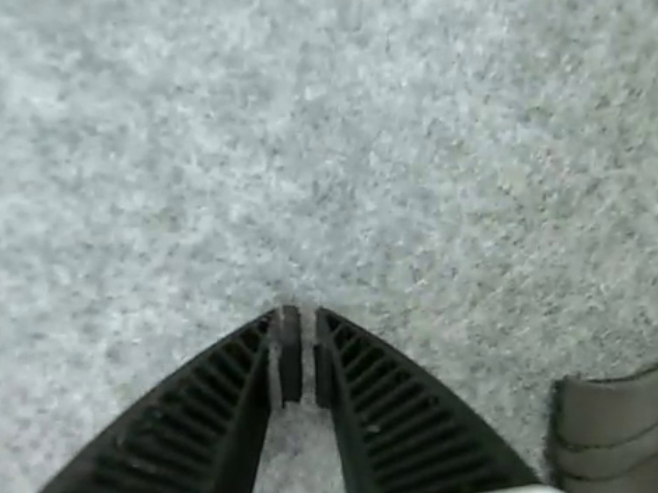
1. Work out how far the point at <265, 454> is from the camera's viewpoint. Answer in centimeters. Just the number.
12.3
2. Looking at this photo, what's the depth of the point at <367, 245> in centimeters? Just the number.
11.8
3. From where this photo was taken, how far away is the point at <93, 369> in centimeters? Just the number.
11.4
4. Taking depth into account, what's the distance between the point at <93, 369> and the point at <81, 283> in centimeters? Just the number.
1.6
5. What's the camera depth reading for the point at <473, 51> in centimeters? Just the number.
11.4
6. Judging from the image, how far is the point at <356, 25> from the point at <265, 454> in centimeters? Just the number.
8.1
7. Give me the depth of the point at <356, 25>. Answer in centimeters. Just the number.
11.0
